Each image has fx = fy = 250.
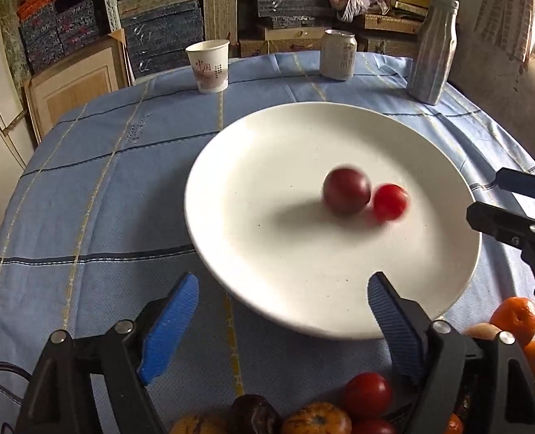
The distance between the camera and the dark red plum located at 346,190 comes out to 18.0 centimetres.
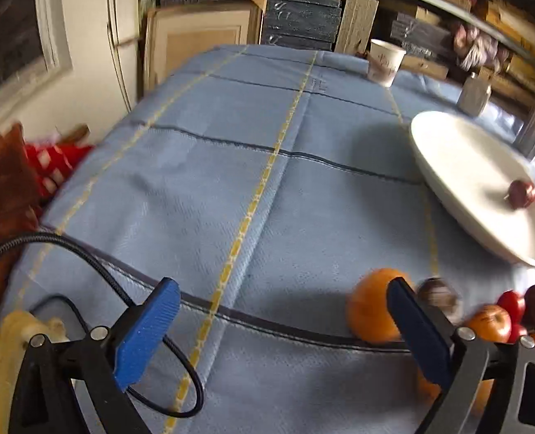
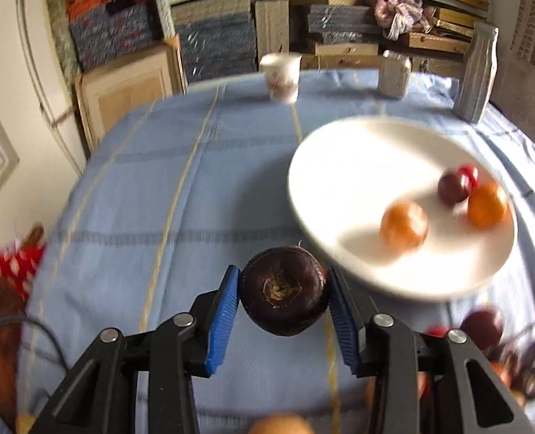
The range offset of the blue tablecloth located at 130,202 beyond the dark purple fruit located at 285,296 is 19.1 centimetres.
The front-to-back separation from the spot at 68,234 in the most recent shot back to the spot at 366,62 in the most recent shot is 82.0 centimetres.
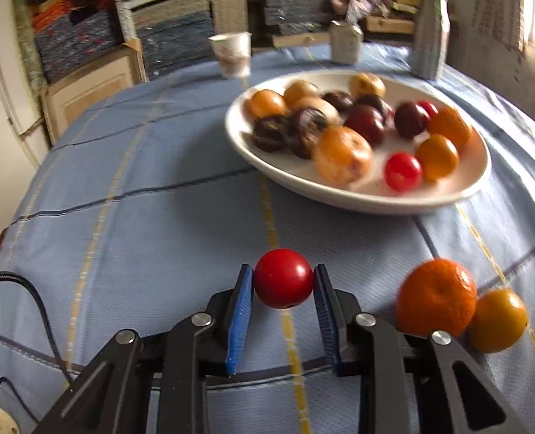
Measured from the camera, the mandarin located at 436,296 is 9.4 centimetres away.
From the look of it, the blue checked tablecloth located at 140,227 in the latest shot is 19.1 centimetres from the camera.
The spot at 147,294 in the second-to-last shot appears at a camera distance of 21.1 centimetres.
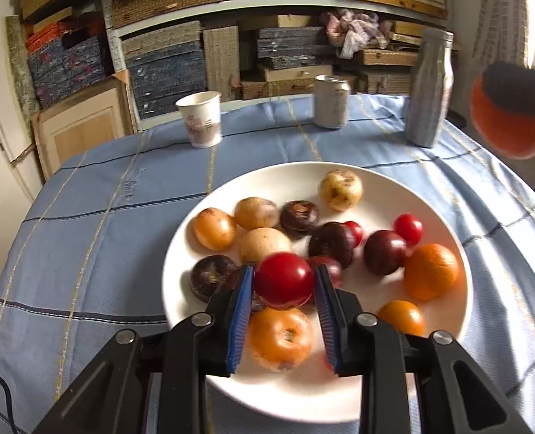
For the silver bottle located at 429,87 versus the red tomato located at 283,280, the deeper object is the silver bottle.
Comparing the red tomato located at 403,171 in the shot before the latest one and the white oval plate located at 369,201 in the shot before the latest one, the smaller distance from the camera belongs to the white oval plate.
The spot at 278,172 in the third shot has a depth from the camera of 30.2 centimetres.
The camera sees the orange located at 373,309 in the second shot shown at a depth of 12.1 centimetres.
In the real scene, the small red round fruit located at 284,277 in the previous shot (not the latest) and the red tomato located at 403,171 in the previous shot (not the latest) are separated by 11.3 centimetres, point to point.
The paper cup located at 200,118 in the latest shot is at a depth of 36.9 centimetres.
